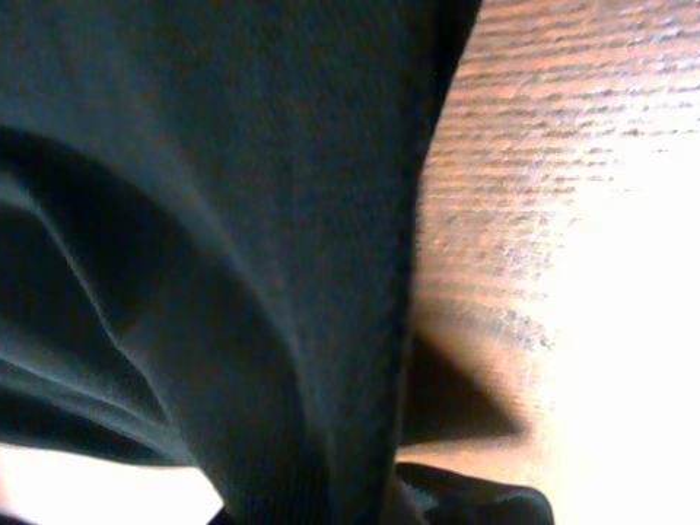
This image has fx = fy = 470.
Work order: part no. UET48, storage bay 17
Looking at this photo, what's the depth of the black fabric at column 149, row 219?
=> Approximately 5.2 in.
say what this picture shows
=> A blurry close-up of folded dark fabric against a brightly lit, wood-grained surface.
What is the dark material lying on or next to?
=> The dark fabric is next to a brown surface with a wood-grain look.
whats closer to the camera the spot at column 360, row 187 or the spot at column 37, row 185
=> The spot at column 360, row 187, I think.
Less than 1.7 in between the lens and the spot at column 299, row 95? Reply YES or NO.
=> NO
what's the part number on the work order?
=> The part number is UET48.
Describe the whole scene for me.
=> A dark, nearly black piece of fabric with soft folds fills the left and middle of the view. To its right is a brown wood-grain surface, washed out to white by glare further right. The image is blurry, and there's a dark shadow and a dark rounded shape near the bottom.
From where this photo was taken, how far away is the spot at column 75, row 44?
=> That's 4.2 in.
